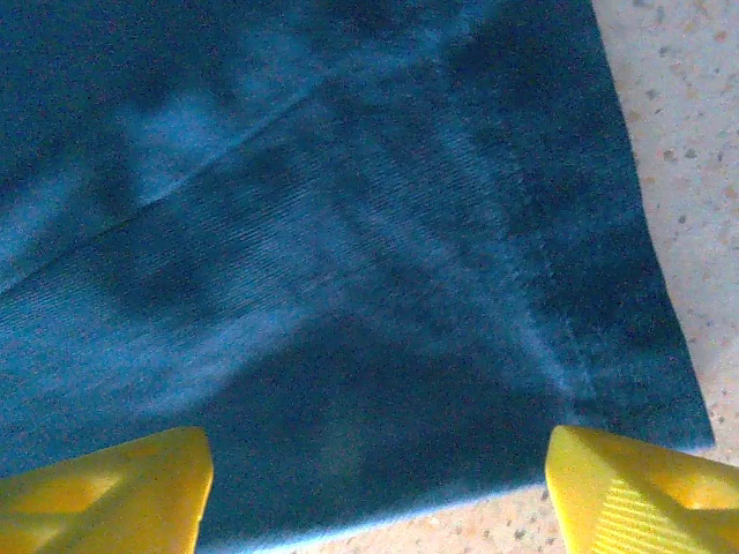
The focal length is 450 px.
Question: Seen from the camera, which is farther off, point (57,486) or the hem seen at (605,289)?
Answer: Probably the hem seen at (605,289).

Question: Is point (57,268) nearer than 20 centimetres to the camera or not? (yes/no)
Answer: yes

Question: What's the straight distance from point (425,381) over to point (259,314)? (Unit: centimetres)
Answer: Looks like 4.1 centimetres.

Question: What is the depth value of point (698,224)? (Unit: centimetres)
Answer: It's about 9.0 centimetres away.

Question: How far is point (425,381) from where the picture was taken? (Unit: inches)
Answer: About 4.1 inches from the camera.

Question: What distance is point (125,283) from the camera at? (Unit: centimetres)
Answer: 9.8 centimetres, roughly.

